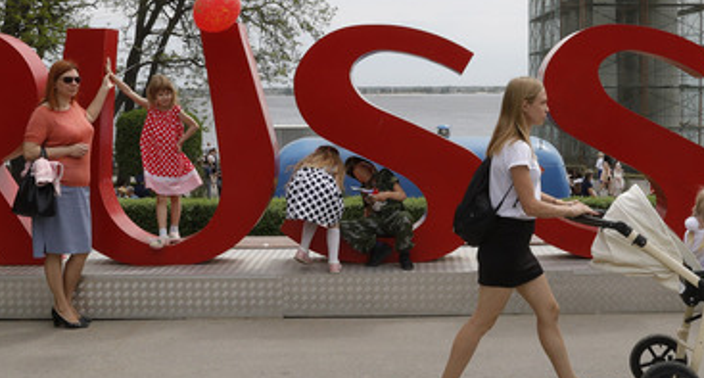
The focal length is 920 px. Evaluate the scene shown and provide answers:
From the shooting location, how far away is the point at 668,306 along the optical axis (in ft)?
25.0

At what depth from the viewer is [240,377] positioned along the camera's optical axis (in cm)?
609

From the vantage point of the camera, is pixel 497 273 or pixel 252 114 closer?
pixel 497 273

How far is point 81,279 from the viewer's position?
774 centimetres

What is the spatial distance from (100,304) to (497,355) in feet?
11.0

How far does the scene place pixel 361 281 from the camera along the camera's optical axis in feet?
25.2

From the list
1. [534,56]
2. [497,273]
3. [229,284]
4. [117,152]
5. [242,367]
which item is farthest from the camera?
[534,56]

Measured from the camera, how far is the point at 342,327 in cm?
738

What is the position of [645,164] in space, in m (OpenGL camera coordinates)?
(2.52, 0.21, -7.77)

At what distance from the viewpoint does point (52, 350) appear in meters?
6.86

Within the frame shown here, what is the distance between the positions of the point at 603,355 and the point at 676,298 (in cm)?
164

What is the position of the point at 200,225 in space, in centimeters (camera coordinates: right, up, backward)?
(-240, -58, -1499)

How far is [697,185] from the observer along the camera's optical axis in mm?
7822

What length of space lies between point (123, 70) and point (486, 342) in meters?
19.2

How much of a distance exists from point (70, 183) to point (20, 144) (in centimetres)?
80

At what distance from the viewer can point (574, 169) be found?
33.1 m

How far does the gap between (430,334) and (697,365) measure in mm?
2400

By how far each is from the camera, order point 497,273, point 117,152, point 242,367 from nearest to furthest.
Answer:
point 497,273
point 242,367
point 117,152

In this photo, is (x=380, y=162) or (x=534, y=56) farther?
(x=534, y=56)

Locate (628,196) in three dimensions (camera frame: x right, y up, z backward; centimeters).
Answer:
(159, -5, -522)

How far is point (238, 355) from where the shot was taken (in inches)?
260

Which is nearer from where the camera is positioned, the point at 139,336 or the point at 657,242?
the point at 657,242

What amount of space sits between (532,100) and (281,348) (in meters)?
2.91
